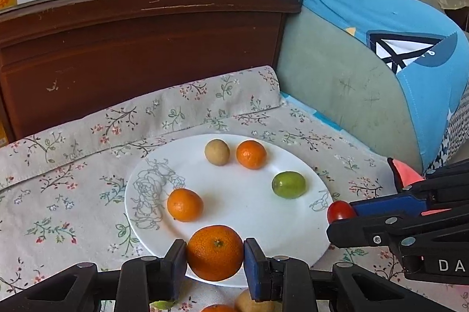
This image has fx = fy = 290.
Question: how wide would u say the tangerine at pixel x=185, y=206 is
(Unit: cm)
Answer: approximately 3.1 cm

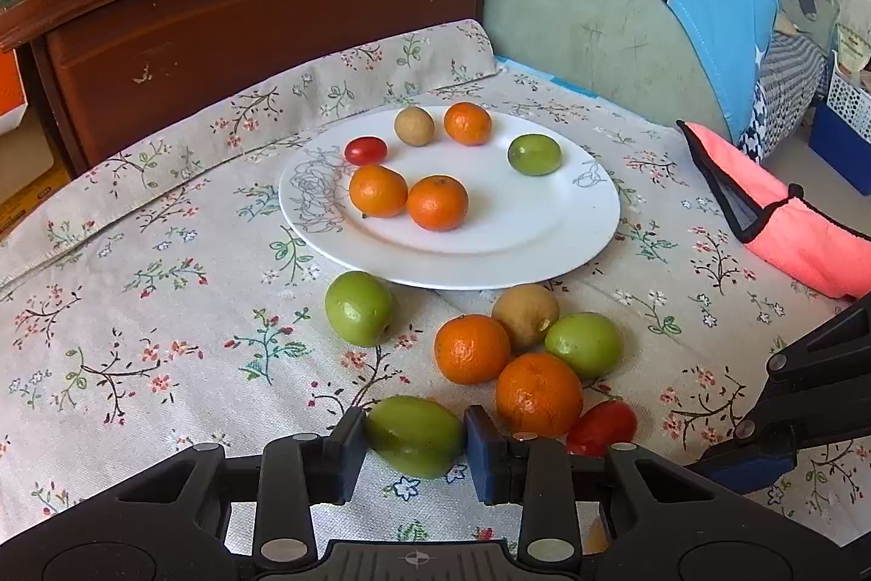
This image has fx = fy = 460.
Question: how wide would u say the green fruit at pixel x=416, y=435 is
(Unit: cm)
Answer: approximately 3.2 cm

